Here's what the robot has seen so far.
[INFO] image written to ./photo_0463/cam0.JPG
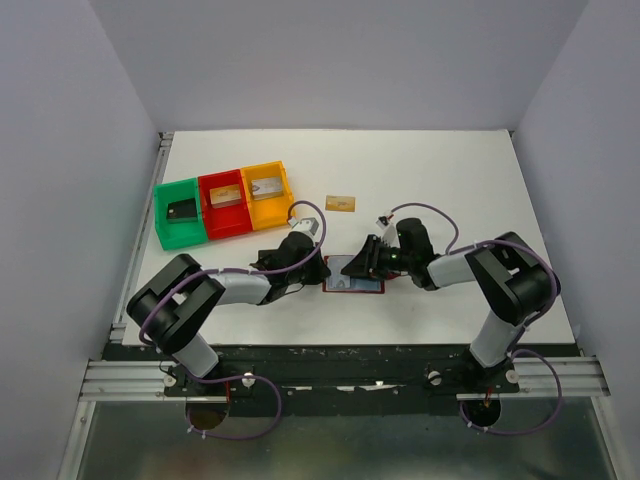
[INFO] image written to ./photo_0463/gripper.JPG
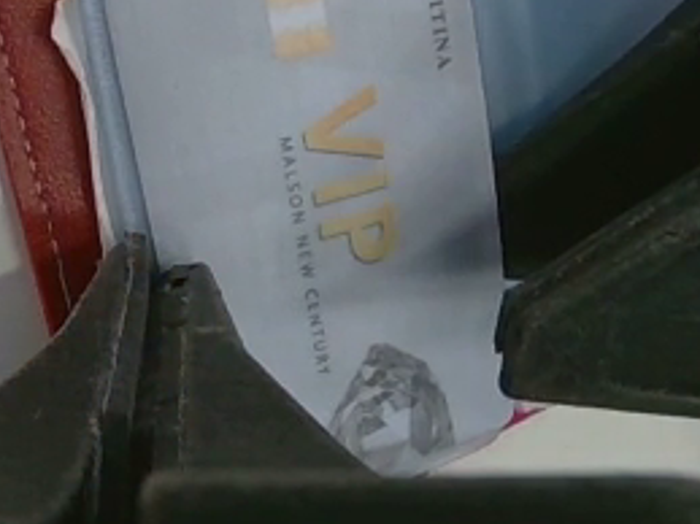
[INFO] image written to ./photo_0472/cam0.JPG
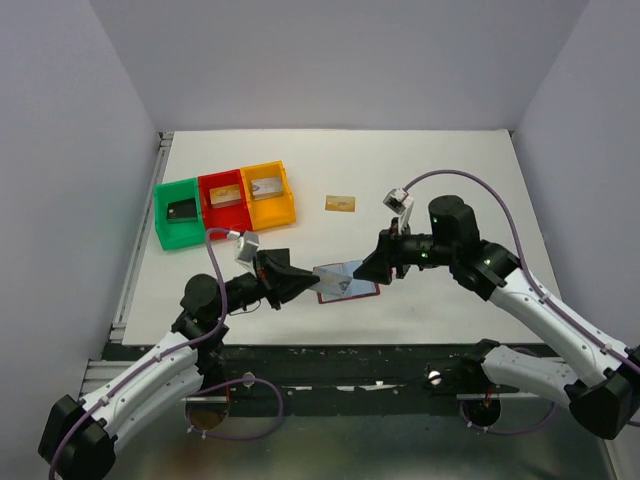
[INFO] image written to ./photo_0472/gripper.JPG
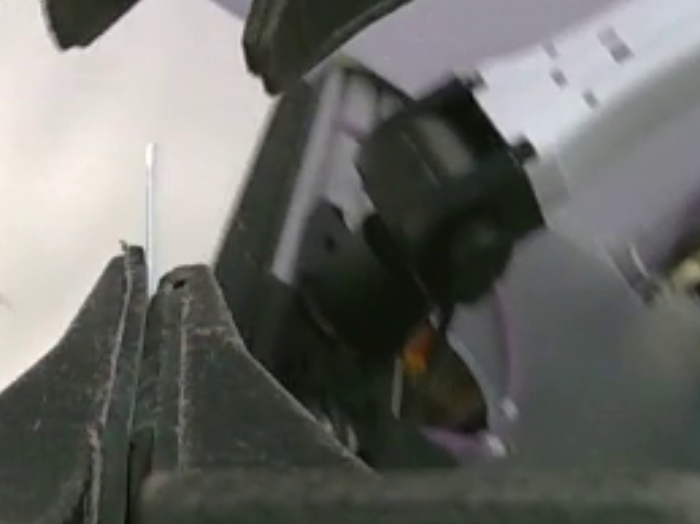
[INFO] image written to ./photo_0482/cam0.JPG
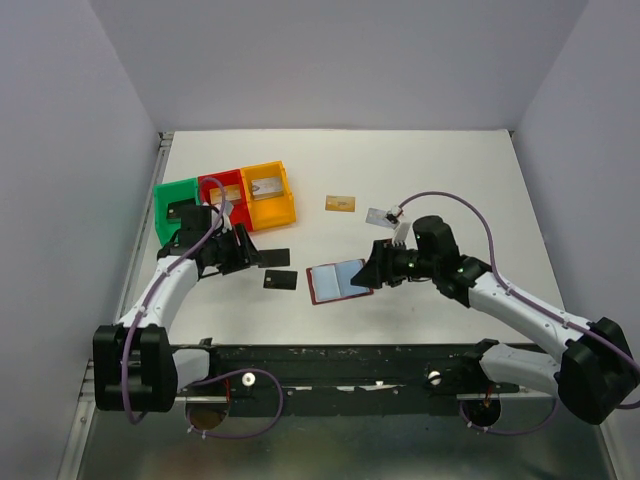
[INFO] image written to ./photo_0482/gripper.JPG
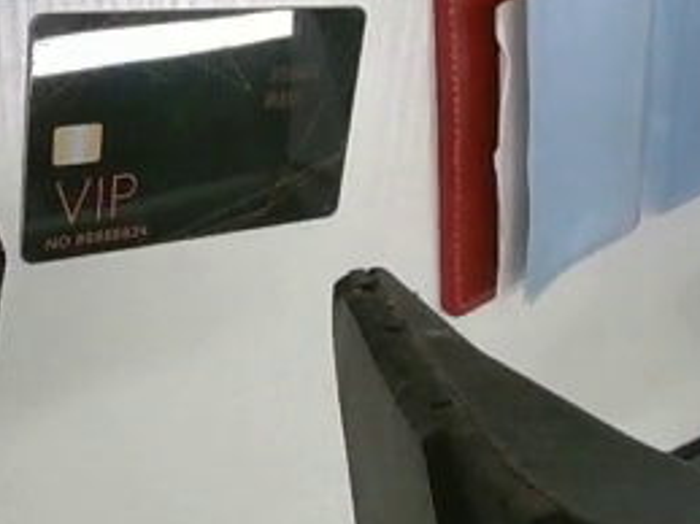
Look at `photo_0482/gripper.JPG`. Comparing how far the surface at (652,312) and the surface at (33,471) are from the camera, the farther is the surface at (652,312).
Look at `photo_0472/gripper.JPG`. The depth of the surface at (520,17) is 79.6 centimeters.
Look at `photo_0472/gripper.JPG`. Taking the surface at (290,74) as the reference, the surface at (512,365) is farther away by 47.4 centimeters.
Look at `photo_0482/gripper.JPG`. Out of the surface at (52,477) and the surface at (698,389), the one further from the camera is the surface at (698,389).
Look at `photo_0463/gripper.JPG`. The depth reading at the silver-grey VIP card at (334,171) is 15.6 centimeters.
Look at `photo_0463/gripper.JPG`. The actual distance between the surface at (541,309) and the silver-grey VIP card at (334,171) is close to 3.8 centimeters.
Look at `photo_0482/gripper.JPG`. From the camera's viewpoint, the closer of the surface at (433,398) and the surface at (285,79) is the surface at (433,398).
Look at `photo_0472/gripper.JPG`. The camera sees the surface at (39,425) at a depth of 8.7 centimeters.
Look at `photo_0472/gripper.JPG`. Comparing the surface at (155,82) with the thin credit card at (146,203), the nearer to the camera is the thin credit card at (146,203).
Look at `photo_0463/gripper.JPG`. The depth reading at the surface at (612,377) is 13.9 centimeters.
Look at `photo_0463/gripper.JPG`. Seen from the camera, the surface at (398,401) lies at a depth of 17.2 centimeters.
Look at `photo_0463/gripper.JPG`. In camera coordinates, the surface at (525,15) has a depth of 17.3 centimeters.
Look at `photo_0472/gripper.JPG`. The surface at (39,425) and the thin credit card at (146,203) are 47.0 centimeters apart.
